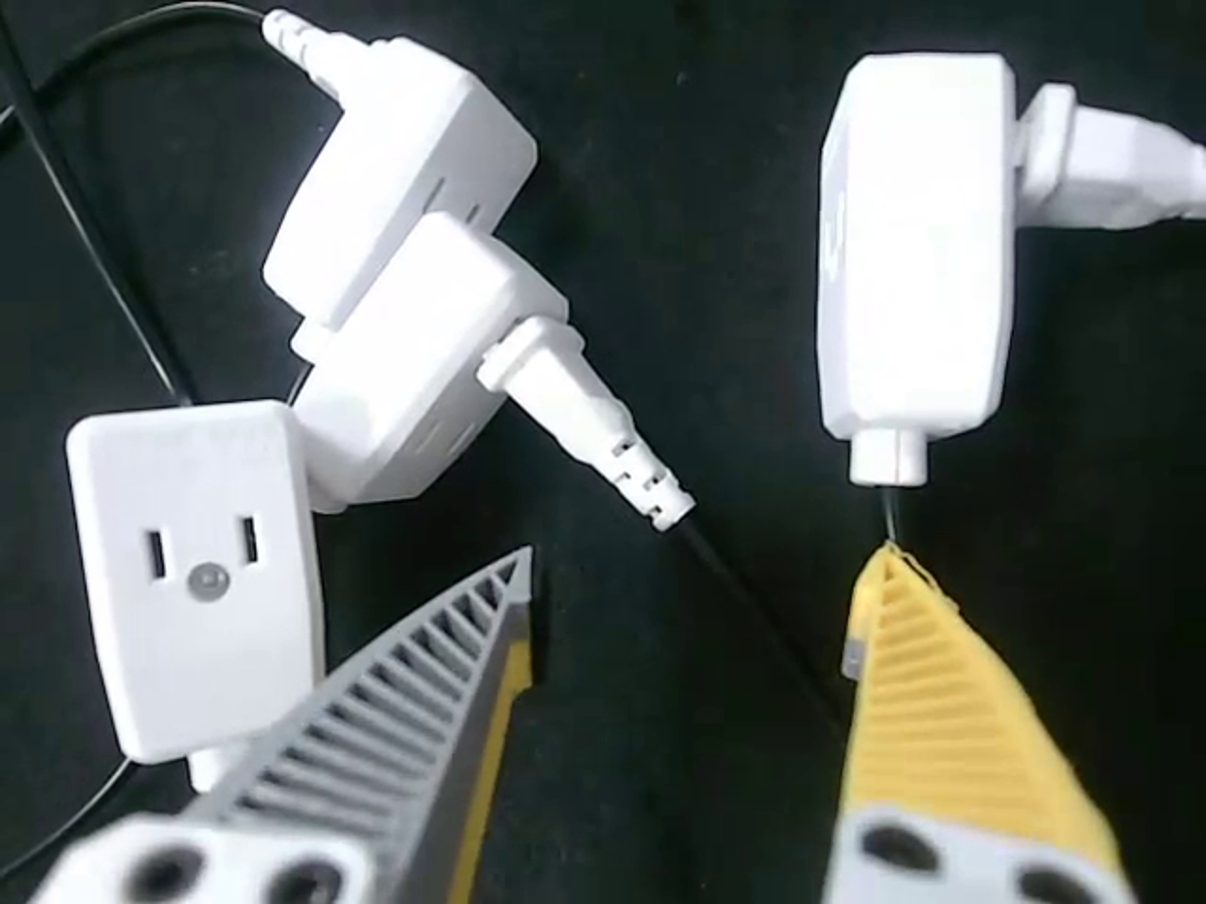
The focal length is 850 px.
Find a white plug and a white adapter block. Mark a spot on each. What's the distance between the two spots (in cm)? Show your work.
White plug: pixel (1112, 159), depth ≈ 10.9 cm
White adapter block: pixel (914, 247), depth ≈ 10.7 cm
Difference across the image ≈ 2.9 cm
Depth difference = 10.9 − 10.7 = 0.2 cm
Total distance = √(difference across the image² + depth difference²) = √(2.9² + 0.2²) = 2.9 cm
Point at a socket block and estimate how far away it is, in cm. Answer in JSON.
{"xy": [191, 567], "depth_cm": 12.0}
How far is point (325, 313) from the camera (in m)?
0.142
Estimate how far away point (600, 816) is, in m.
0.142
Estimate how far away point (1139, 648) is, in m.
0.120
